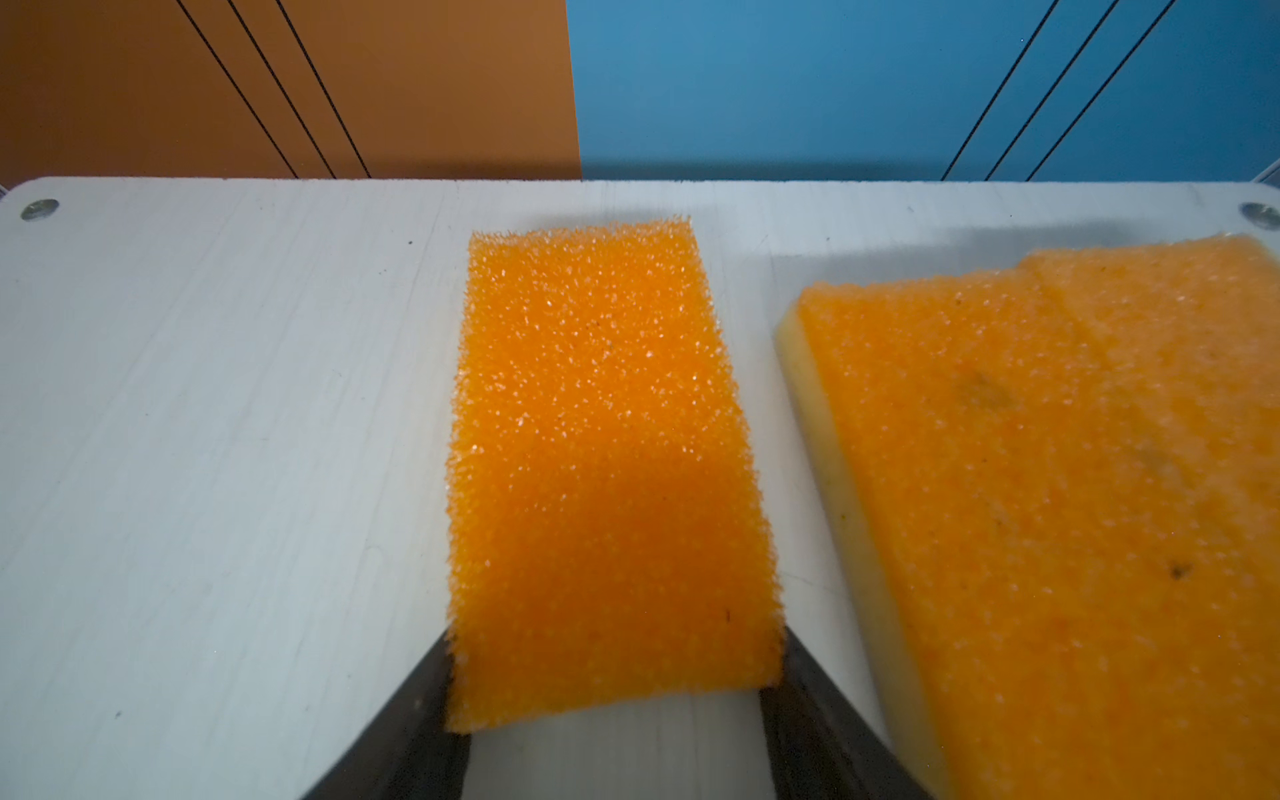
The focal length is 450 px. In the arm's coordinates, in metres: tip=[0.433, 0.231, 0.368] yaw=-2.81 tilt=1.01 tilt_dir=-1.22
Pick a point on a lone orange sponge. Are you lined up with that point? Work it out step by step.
Lone orange sponge: pixel (608, 471)
Where the gripper would land if it went straight down: (620, 644)
Gap right in the image ≈ -0.003 m
Gap up in the image ≈ 0.029 m
Image right, in the arm's axes = (cos(yaw), sin(yaw)) = (cos(-2.81), sin(-2.81)) = (-0.946, -0.326)
Image up, in the arm's axes = (-sin(yaw), cos(yaw)) = (0.326, -0.946)
Move = gap right · image right + gap up · image up = -0.003 · (-0.946, -0.326) + 0.029 · (0.326, -0.946) = (0.012, -0.026) m
New position = tip + move = (0.433, 0.231) + (0.012, -0.026) = (0.445, 0.205) m
Length of the move = √(0.012² + (-0.026)²) = 0.029 m
Lined up (within 0.02 m)? 0.029 ≥ 0.02, so no
